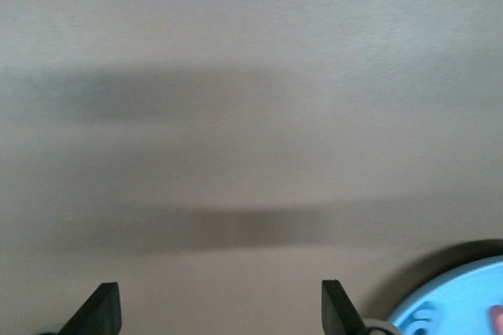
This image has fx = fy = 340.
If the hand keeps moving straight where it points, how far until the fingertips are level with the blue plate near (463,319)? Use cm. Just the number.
6.5
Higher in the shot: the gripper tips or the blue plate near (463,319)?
the gripper tips
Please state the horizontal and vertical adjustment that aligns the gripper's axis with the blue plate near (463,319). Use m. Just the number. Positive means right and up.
(0.165, -0.059)
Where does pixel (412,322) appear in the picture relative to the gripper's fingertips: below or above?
below
